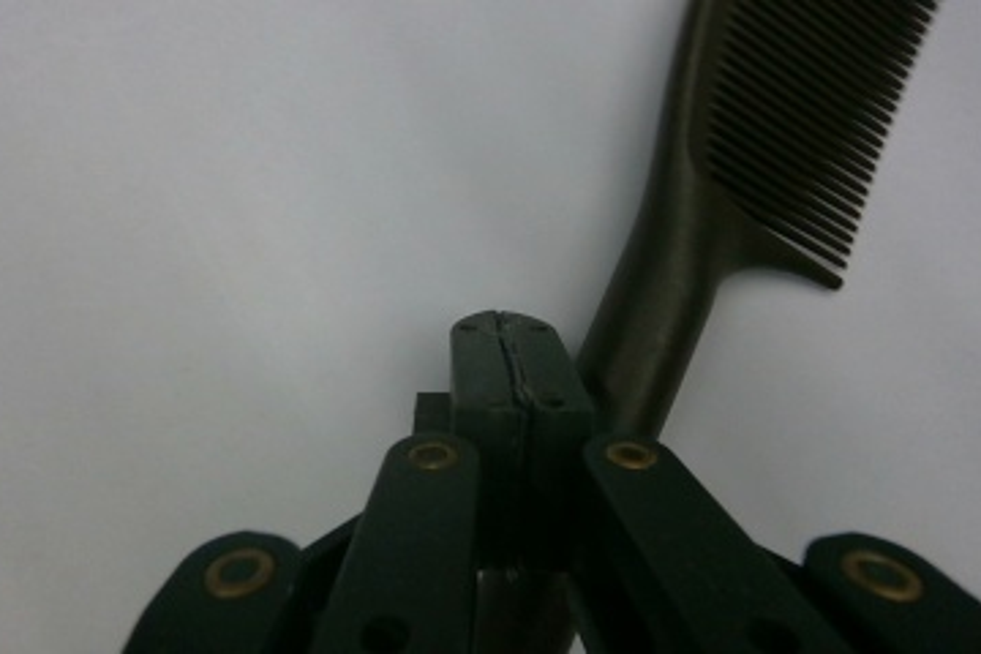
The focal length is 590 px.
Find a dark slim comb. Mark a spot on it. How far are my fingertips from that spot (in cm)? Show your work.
Where the fingertips would meet: at (495, 361), depth ~ 11.2 cm
Dark slim comb: at (791, 69), depth ~ 12.0 cm
Ahead = object depth - fingertip depth = 12.0 - 11.2 = 0.8 cm
Right of the fingertips ~ 6.1 cm
Down from the fingertips ~ -5.9 cm
Total distance = sqrt(ahead**2 + right**2 + down**2) = sqrt(0.8**2 + 6.1**2 + (-5.9)**2) = 8.5 cm
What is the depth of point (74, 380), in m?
0.116
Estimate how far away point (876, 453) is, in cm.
11.4
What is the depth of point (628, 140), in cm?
12.1
